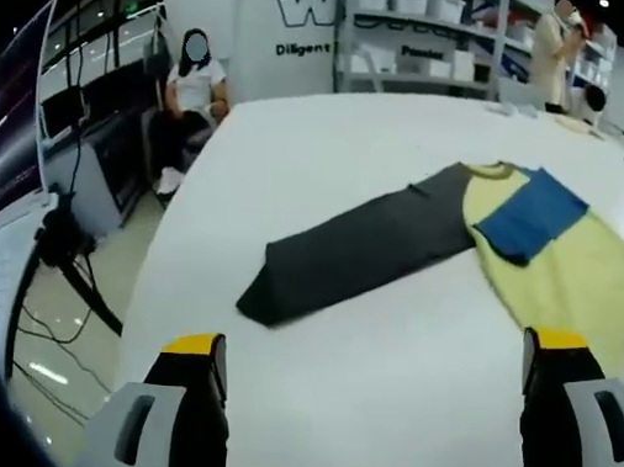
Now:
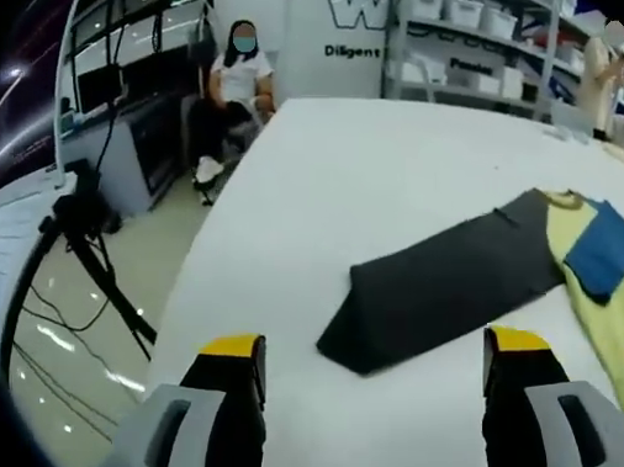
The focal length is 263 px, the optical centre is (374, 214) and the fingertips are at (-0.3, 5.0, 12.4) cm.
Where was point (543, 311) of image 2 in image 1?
[448, 272]
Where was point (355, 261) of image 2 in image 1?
[271, 239]
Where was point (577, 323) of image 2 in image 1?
[487, 282]
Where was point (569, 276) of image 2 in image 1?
[479, 240]
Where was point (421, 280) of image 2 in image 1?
[326, 250]
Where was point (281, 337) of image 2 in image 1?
[213, 304]
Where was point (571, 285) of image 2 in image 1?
[481, 248]
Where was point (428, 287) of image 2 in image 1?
[332, 255]
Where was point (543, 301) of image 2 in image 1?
[448, 263]
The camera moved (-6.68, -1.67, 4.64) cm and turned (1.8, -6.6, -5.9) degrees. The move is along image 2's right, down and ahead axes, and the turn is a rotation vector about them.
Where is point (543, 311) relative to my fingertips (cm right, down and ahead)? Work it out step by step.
In image 1: (448, 272)
Lens distortion: too large to triangulate
Depth by eye ~ 20.9 cm
Right of the camera ~ 16.8 cm
Down from the camera ~ 9.7 cm
From the fingertips = (right, down, depth) - fingertips = (16.8, 9.7, 20.9) - (-0.3, 5.0, 12.4) = (17.1, 4.7, 8.5) cm
Between the fingers? no
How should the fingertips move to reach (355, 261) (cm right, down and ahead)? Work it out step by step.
In image 1: (271, 239)
Lens distortion: too large to triangulate
Depth by eye ~ 25.3 cm
Right of the camera ~ -1.9 cm
Down from the camera ~ 4.7 cm
From the fingertips = (right, down, depth) - fingertips = (-1.9, 4.7, 25.3) - (-0.3, 5.0, 12.4) = (-1.6, -0.3, 12.9) cm
Between the fingers? no
